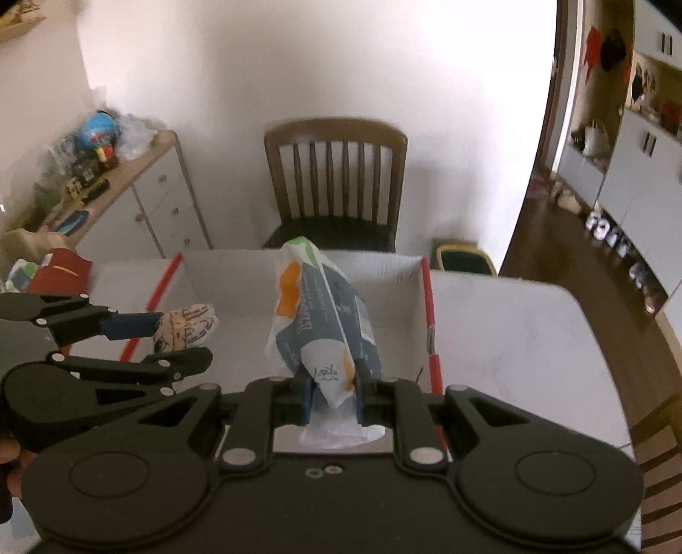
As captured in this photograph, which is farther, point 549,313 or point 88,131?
point 88,131

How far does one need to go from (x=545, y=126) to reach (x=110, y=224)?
311.2cm

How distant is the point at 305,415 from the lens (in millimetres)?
95

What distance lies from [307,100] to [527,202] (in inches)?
75.64

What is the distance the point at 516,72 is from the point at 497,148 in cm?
28.5

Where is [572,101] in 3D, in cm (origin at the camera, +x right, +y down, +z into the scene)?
(194.3, -154.4, 168.3)

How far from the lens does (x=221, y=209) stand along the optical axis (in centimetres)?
116.0

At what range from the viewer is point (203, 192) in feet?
3.632

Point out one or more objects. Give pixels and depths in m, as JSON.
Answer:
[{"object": "box", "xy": [384, 272], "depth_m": 0.322}, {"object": "wooden chair", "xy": [337, 183], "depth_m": 1.039}, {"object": "white table", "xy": [512, 332], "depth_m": 0.358}, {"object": "toy", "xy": [186, 328], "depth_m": 0.178}, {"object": "drawer cabinet", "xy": [141, 196], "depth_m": 0.782}]

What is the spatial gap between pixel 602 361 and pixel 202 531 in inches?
18.84

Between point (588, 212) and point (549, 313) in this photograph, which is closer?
point (549, 313)

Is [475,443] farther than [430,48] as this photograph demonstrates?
No

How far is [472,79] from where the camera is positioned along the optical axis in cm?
74.0

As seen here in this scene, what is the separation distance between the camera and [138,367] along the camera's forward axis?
0.132 m

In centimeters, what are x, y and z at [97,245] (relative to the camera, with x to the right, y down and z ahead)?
(-58.3, -11.1, 61.6)

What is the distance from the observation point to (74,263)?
43.6cm

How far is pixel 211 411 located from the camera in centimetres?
7.8

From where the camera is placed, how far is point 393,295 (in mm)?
342
